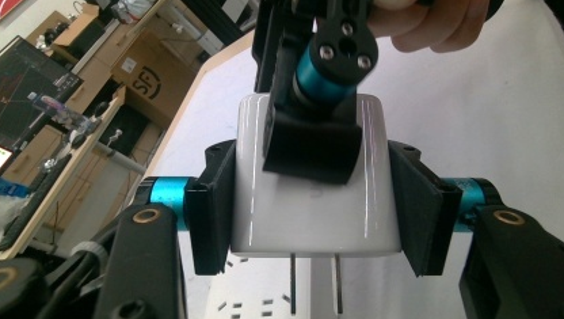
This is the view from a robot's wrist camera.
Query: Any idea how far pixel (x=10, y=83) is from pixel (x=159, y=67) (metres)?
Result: 1.130 m
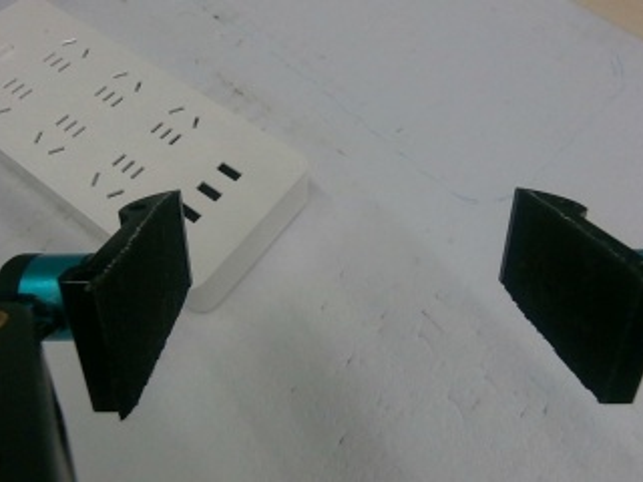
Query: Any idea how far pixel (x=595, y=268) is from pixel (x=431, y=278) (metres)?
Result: 0.132 m
